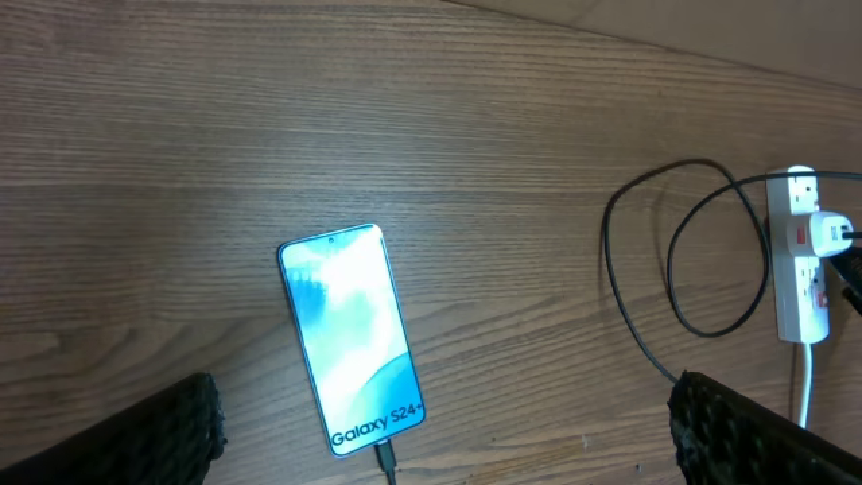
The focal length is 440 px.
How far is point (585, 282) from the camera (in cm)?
41.0
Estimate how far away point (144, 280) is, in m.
0.277
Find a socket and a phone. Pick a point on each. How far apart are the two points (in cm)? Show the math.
Socket: at (791, 193), depth ≈ 50.2 cm
Phone: at (340, 283), depth ≈ 31.5 cm
Offset in the image plane ≈ 49.0 cm
Depth offset = 50.2 - 31.5 = 18.7 cm
Total distance = sqrt(offset in the image plane^2 + depth offset^2) = sqrt(49.0^2 + 18.7^2) = 52.4 cm
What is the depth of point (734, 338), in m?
0.488
